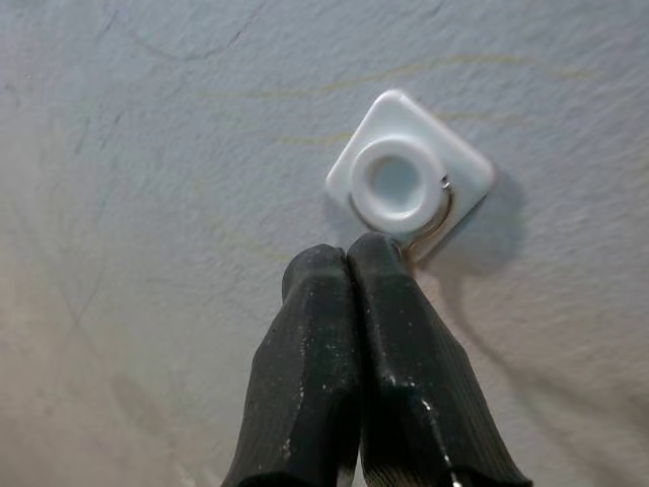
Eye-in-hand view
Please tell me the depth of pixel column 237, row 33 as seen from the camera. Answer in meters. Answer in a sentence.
The depth is 0.141m.
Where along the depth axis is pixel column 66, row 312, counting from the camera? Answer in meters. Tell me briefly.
Roughly 0.310m.
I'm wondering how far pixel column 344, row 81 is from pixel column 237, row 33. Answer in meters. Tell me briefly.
About 0.045m.
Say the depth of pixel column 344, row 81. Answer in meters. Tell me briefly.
About 0.125m from the camera.
